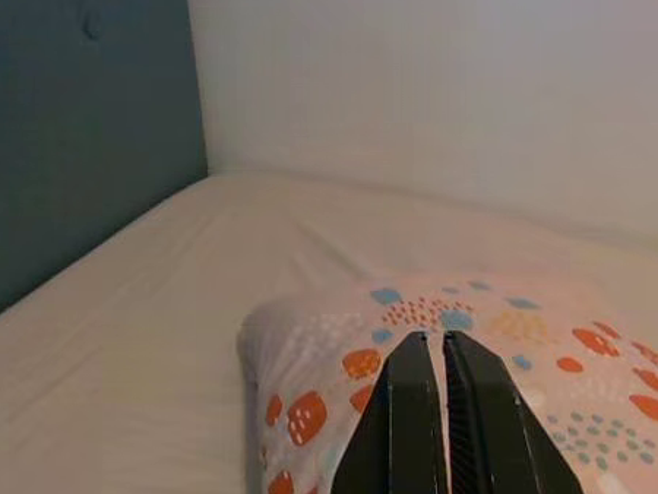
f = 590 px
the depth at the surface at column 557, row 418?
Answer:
Around 361 millimetres.
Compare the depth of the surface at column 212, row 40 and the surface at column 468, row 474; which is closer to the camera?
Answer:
The surface at column 468, row 474 sits closer.
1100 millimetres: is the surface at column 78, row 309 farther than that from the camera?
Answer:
No.
